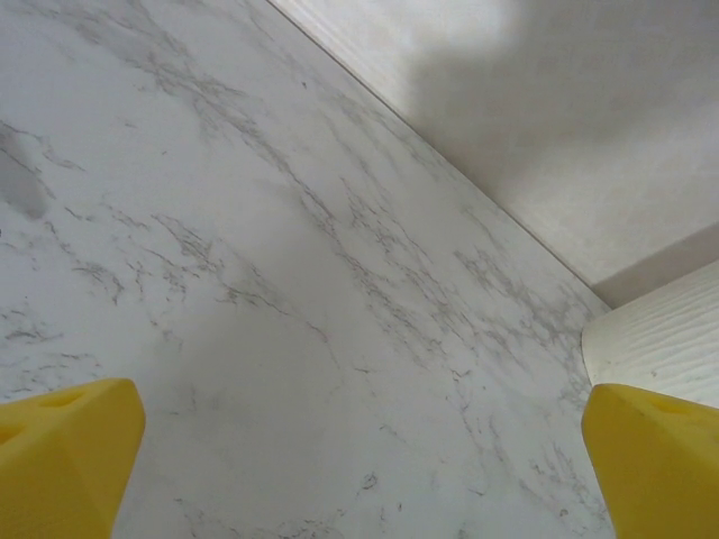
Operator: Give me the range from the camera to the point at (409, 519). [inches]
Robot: 10.7 inches
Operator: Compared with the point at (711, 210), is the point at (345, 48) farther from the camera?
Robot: nope
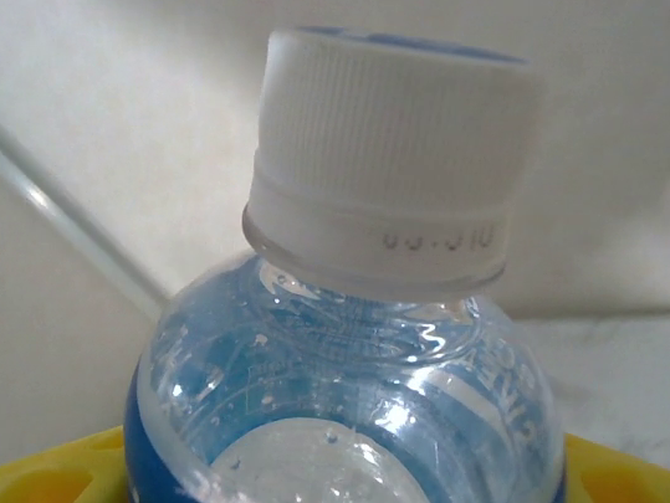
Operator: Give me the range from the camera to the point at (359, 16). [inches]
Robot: 14.6 inches
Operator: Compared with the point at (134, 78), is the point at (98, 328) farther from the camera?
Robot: yep
